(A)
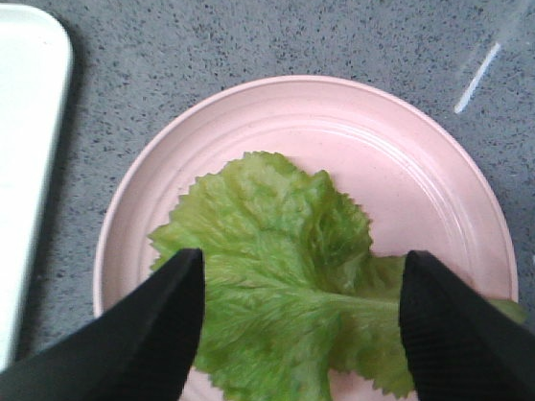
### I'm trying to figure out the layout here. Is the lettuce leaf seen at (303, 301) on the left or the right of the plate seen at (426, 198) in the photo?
Left

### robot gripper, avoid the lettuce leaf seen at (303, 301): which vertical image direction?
Up

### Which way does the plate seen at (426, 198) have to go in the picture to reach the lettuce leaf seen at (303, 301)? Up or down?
Down

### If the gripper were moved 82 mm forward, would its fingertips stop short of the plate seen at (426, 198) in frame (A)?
Yes

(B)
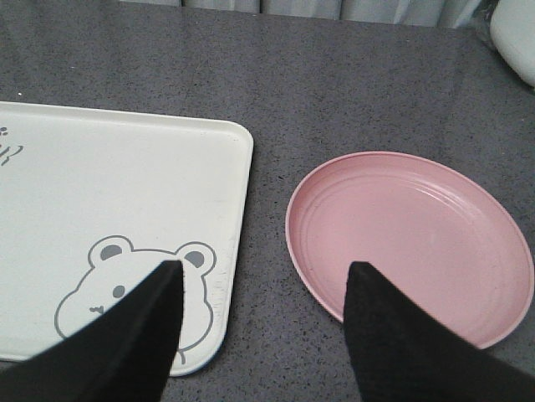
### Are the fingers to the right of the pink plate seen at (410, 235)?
No

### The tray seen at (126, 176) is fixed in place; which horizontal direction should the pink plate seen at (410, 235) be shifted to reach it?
Left

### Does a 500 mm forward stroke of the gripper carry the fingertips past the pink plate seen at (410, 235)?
Yes

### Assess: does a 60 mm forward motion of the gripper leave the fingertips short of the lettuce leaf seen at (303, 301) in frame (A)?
Yes

